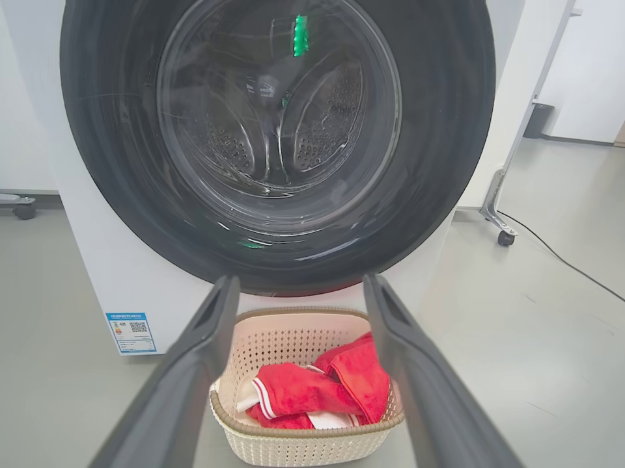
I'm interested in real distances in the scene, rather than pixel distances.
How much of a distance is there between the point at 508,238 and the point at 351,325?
32.55 inches

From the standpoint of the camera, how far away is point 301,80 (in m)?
0.394

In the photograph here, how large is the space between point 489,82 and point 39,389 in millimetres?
765

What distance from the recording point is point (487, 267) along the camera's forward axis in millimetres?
982

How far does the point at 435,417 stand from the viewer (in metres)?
0.059

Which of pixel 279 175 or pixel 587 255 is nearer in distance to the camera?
pixel 279 175

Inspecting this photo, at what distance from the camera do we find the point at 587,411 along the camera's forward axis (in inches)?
23.07

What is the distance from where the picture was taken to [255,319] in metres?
0.519

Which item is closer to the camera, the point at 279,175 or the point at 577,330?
the point at 279,175

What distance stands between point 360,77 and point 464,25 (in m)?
0.121

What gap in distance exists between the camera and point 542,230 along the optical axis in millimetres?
1255

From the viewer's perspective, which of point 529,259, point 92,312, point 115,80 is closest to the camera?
point 115,80

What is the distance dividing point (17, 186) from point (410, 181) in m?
1.087

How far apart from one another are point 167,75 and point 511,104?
1.049m

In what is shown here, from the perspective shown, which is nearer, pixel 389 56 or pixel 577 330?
pixel 389 56

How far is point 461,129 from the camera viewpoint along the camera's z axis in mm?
366

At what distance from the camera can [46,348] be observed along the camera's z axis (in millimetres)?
558

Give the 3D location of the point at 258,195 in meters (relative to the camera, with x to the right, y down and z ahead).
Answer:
(-0.079, -0.056, 0.466)

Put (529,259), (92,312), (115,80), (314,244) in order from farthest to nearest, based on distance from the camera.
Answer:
(529,259) → (92,312) → (314,244) → (115,80)

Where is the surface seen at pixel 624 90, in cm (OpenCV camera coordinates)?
(256.2, -118.2, 260.7)

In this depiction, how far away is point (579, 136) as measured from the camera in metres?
2.867

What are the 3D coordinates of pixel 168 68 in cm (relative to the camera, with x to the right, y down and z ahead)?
(-16.1, -18.6, 34.5)

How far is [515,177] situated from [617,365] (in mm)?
1368
